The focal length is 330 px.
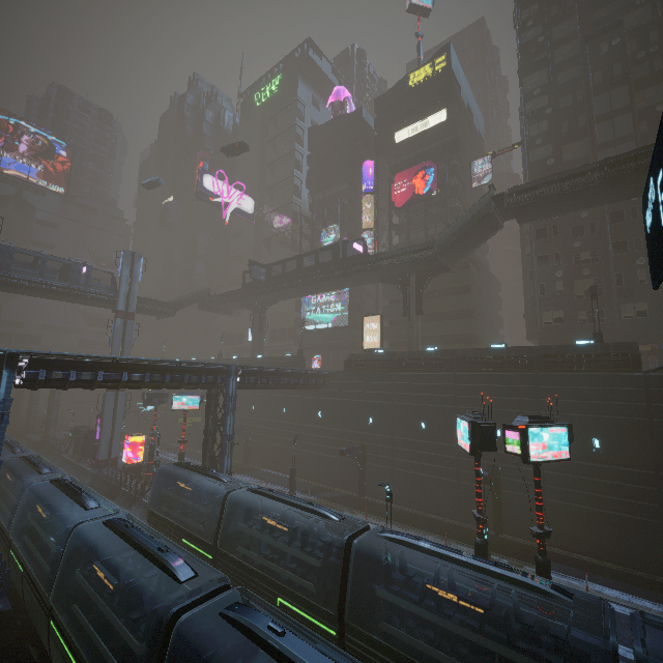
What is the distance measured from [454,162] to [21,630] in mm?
54795

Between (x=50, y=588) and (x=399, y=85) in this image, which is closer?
(x=50, y=588)

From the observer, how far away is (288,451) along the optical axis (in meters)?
39.2

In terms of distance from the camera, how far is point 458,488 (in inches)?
1072

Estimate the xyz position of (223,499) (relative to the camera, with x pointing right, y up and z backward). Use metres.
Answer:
(-5.99, -9.32, -18.34)

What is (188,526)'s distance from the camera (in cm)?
2088

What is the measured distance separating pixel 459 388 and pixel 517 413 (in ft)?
15.1

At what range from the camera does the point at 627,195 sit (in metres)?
26.4

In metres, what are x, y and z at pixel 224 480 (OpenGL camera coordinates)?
(-6.38, -8.85, -19.73)

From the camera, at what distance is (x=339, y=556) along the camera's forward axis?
1491 centimetres

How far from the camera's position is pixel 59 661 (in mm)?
11898

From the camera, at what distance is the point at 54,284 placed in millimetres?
37531

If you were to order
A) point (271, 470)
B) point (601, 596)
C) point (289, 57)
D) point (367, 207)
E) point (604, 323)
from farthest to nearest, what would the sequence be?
point (289, 57) → point (367, 207) → point (271, 470) → point (604, 323) → point (601, 596)

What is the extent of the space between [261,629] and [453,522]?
2363 centimetres

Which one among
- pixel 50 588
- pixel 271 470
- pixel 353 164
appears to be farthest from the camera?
pixel 353 164

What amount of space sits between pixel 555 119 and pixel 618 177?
687 inches

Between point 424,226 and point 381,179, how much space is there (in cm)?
2099

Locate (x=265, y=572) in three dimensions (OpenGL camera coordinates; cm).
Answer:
(-305, -1118, -1538)

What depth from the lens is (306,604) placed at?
13617mm

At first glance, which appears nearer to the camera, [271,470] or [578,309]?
[578,309]

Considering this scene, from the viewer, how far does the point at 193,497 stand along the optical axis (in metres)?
20.4

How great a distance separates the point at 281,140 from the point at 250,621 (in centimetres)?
8357

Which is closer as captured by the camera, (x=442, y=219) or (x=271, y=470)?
(x=271, y=470)
